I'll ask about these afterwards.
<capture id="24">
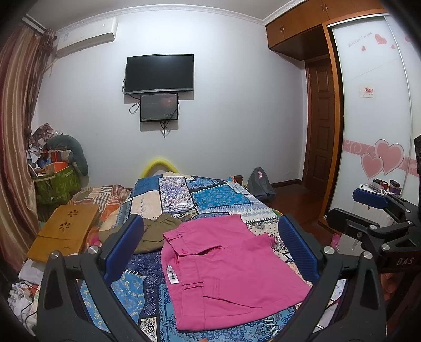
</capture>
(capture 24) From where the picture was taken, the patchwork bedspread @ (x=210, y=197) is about 0.8 m away.
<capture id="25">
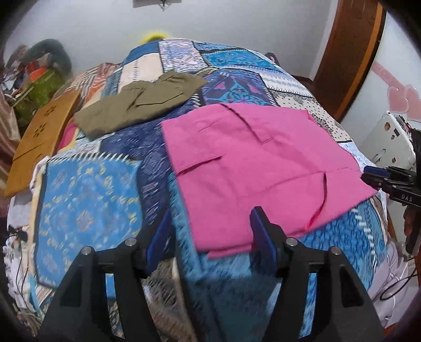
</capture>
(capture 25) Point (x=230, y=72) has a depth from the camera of 0.4 m.
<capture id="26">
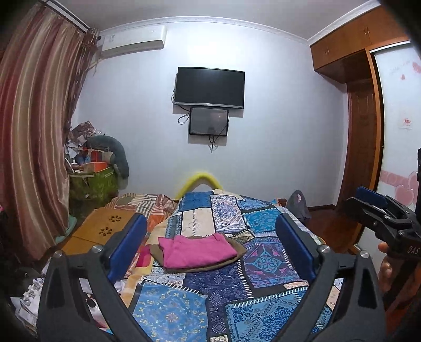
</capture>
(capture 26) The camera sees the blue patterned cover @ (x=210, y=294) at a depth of 0.3 m.
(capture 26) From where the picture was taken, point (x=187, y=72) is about 1.5 m away.
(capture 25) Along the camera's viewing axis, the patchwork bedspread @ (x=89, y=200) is 0.2 m out.
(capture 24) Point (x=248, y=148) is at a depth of 2.0 m.
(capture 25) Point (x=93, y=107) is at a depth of 0.3 m.
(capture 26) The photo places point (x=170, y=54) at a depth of 1.5 m.
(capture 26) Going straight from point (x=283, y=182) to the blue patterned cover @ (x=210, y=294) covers 1.8 m.
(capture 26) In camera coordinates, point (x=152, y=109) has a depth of 1.6 m.
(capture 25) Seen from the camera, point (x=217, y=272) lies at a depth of 0.1 m.
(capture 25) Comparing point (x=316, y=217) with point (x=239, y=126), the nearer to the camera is point (x=316, y=217).
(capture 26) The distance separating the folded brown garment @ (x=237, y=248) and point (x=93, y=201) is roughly 1.5 m.
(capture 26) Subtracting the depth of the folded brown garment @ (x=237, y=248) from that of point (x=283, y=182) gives 1.3 m.
